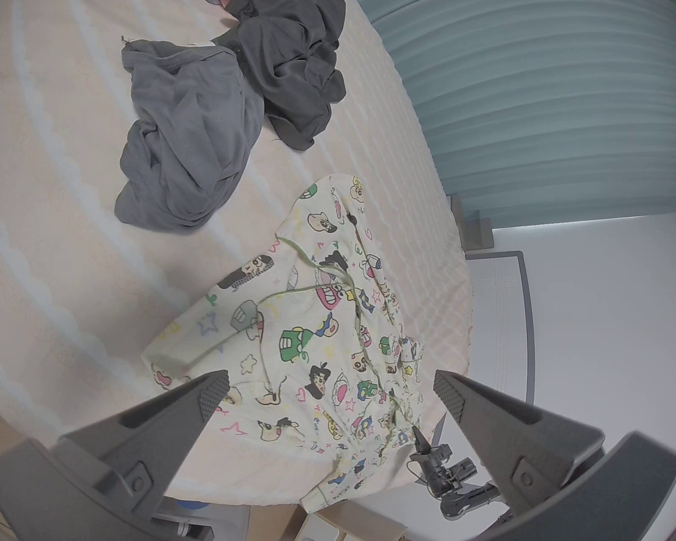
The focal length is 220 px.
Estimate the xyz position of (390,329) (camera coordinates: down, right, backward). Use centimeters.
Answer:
(12.8, 11.4, -46.0)

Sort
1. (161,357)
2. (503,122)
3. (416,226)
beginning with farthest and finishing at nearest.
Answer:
(503,122)
(416,226)
(161,357)

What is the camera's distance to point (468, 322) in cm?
92.6

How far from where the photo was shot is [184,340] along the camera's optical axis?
161 millimetres

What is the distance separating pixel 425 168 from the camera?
87.8 cm

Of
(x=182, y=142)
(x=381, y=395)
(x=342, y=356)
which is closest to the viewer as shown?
(x=182, y=142)

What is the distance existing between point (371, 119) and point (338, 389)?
610 millimetres

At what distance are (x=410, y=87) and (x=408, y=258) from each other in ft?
3.993

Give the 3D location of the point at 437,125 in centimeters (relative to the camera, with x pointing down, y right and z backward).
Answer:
(-93.8, 66.0, -118.9)

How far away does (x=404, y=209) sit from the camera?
0.596 meters

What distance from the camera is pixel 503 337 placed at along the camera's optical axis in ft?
3.279

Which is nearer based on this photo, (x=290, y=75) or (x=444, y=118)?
(x=290, y=75)

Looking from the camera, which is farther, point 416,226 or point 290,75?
point 416,226

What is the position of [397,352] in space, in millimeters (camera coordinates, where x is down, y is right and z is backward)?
(187, 136, -477)

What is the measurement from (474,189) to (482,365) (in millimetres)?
1230

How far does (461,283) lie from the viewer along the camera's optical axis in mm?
935

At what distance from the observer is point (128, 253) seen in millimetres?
131

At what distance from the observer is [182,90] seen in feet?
0.362

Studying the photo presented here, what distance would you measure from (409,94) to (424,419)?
5.511 ft

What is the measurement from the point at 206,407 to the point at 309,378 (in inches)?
8.42

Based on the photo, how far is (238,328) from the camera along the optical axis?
203mm

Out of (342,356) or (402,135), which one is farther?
(402,135)

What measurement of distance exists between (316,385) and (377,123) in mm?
617
